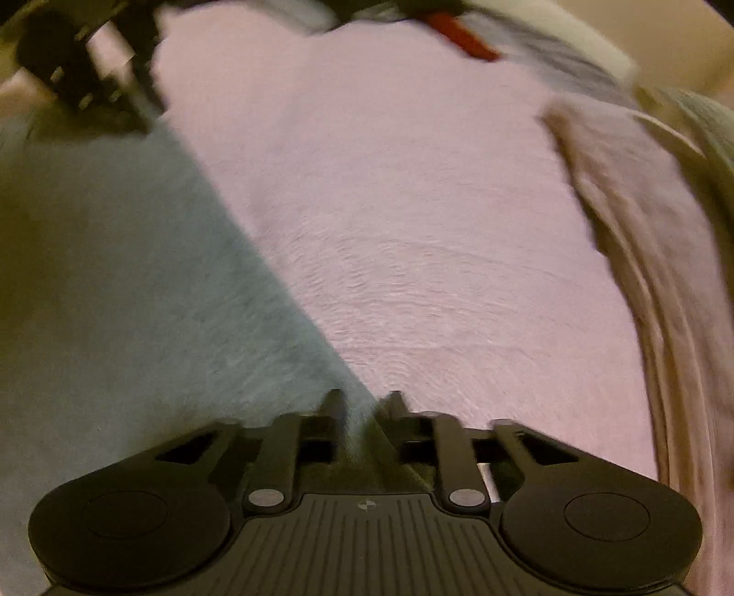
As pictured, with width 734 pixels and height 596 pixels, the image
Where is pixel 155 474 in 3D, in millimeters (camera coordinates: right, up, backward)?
(-40, -31, -55)

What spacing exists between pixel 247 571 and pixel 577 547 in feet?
0.18

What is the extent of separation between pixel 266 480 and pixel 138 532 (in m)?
0.03

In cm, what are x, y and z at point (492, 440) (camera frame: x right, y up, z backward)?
(3.6, -3.2, -8.2)

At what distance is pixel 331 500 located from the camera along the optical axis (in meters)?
0.06

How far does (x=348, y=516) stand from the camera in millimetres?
52

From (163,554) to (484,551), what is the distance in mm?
52

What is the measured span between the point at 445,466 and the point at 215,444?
0.06 m

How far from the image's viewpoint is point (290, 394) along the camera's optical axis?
14.9 cm

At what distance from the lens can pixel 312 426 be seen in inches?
3.75

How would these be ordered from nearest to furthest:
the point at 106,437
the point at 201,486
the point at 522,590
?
the point at 522,590 → the point at 201,486 → the point at 106,437

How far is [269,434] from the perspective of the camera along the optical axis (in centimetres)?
8.4

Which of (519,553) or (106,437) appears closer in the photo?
(519,553)

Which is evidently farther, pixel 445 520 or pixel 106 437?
pixel 106 437

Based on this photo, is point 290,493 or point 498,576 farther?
point 290,493

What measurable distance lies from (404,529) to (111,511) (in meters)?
0.05

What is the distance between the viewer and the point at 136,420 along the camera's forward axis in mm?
125

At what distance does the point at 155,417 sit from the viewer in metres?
0.13

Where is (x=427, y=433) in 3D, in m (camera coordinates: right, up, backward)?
(0.021, -0.033, -0.094)

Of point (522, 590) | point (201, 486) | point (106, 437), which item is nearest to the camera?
point (522, 590)

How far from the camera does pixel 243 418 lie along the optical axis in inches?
5.45

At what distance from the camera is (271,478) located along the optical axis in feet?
0.21

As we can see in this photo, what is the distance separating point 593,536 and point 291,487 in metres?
0.06
